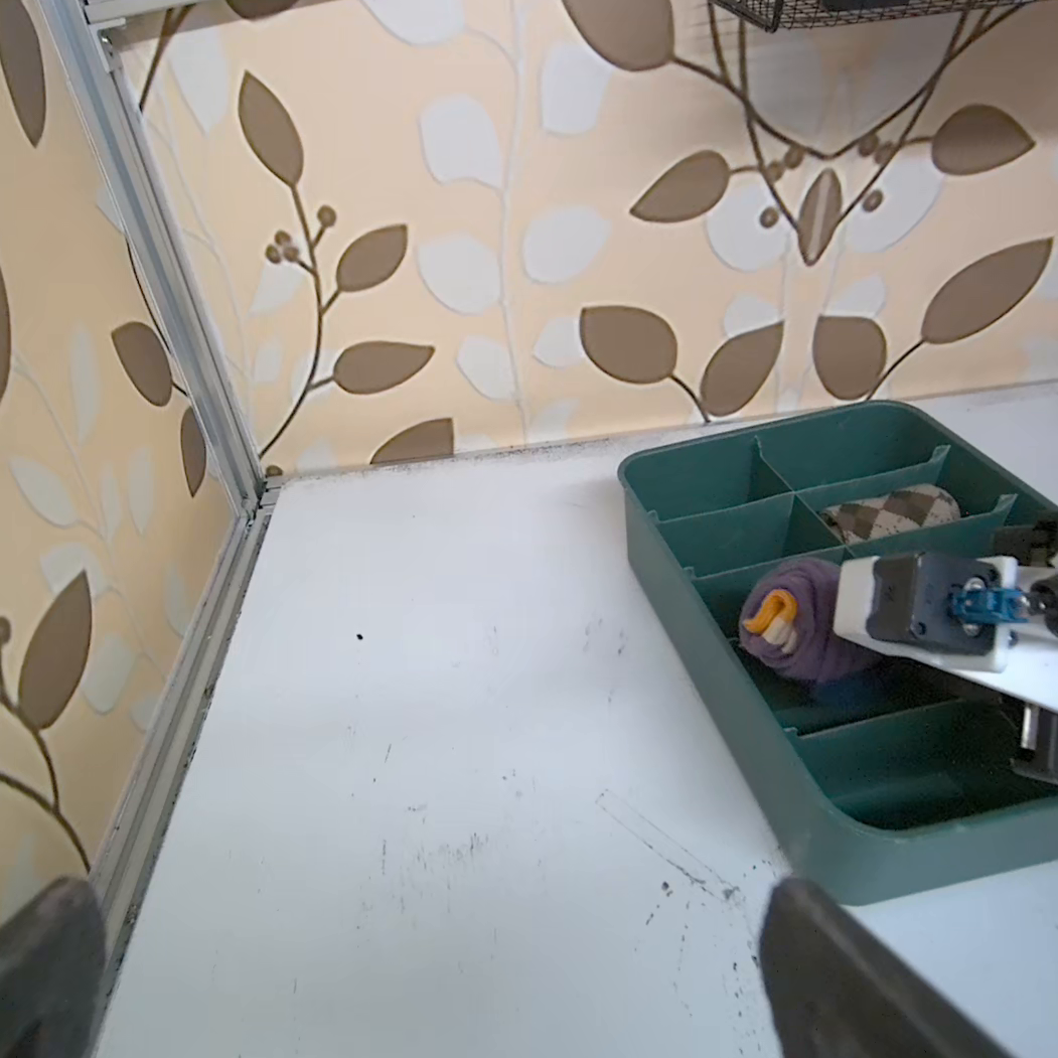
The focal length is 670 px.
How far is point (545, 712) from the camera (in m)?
0.47
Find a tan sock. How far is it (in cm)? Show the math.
Pixel: (891, 517)
Opposite edges: (832, 526), (953, 498)
Size in pixels = sqrt((953 - 832)**2 + (526 - 498)**2) = 124 px
Physical size ~ 8.5 cm
Distance from the camera = focal length * physical size / size in pixels = 670 * 8.5 / 124 = 45.9 cm
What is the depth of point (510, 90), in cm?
55.7
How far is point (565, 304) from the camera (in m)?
0.66
